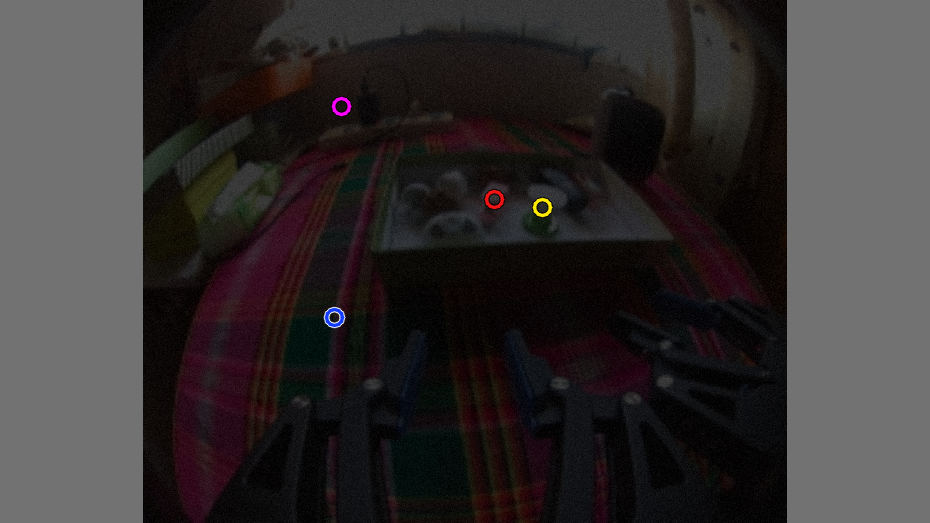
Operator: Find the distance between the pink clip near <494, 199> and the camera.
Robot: 0.191 m.
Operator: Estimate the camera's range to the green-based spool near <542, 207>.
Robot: 0.190 m.
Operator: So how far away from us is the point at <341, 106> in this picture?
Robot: 0.439 m.
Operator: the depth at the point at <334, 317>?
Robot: 0.149 m.
